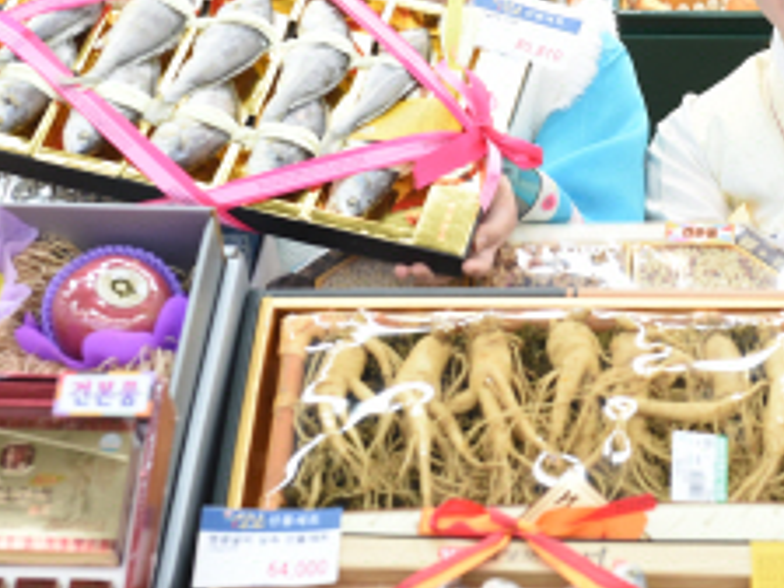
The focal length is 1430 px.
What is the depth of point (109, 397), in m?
1.330
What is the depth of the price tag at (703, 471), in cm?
143.7
